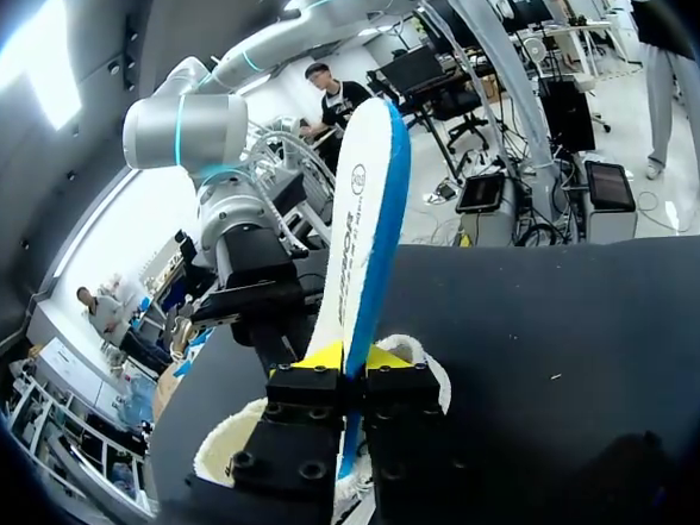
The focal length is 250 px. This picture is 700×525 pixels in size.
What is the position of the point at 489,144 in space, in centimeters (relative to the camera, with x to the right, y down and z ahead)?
(121.6, -101.7, 177.1)

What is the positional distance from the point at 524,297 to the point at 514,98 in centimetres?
77.7

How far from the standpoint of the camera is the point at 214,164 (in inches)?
10.62

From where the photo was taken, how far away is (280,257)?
0.710 feet

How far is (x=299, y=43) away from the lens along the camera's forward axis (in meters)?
0.344

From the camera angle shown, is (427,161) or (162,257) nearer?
(427,161)

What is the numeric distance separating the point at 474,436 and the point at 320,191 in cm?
196.6

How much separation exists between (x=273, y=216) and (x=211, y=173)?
111mm

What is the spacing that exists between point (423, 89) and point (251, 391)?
166.3 centimetres

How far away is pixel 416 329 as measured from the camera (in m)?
0.234

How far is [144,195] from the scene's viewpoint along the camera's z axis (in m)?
3.159

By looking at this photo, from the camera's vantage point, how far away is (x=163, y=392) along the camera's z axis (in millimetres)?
1042

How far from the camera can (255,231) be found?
0.783 feet

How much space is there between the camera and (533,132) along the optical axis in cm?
62.0

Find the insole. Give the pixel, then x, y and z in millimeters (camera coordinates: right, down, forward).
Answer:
(364,224), at (5, -13, 82)

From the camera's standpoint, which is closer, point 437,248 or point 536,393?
point 536,393

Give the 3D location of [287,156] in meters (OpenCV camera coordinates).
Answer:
(-0.480, -0.804, 1.760)

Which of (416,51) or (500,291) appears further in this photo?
(416,51)
